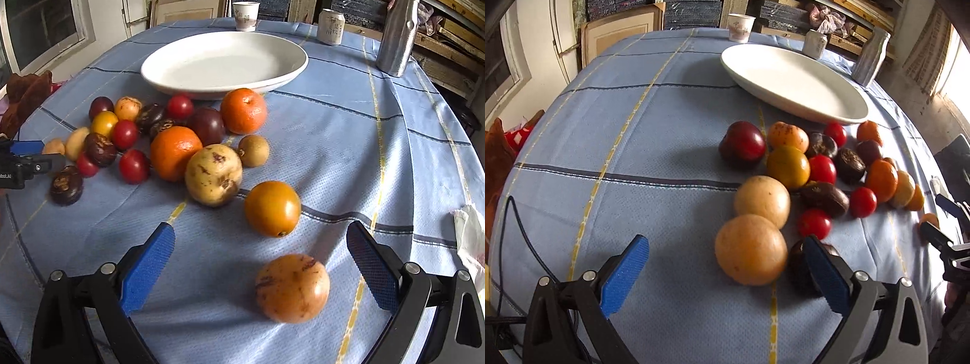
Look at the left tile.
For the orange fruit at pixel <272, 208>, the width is 3.8 centimetres.
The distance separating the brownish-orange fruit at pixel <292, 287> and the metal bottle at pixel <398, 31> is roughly 46.7 centimetres.
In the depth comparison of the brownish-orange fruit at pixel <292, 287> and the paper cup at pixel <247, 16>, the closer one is the brownish-orange fruit.
